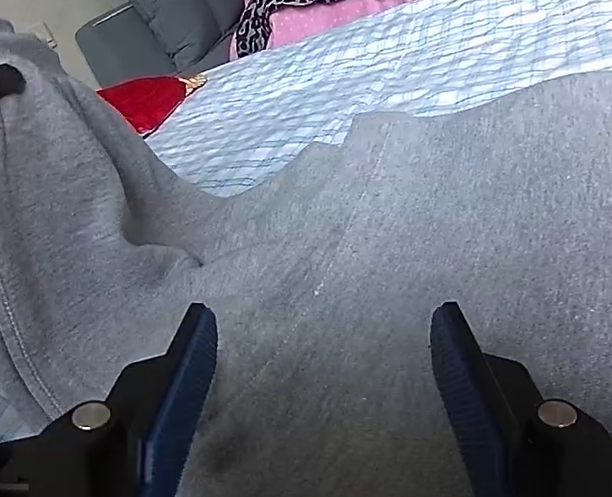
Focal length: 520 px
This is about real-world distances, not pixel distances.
The vector from pixel (224, 307) to pixel (257, 390) has a length of 5.6 cm.
The vector from pixel (51, 35) to pixel (448, 66) has a length of 131.2 cm.
The vector from pixel (271, 138) to pixel (440, 136) has a length of 29.6 cm.
Pixel (224, 307) appears at a camera distance of 23.1 cm.
The estimated depth of pixel (51, 35) from the camera is 133.9 cm.
Comparing how far pixel (271, 138) and pixel (166, 45) are from the camera, the nearer is pixel (271, 138).
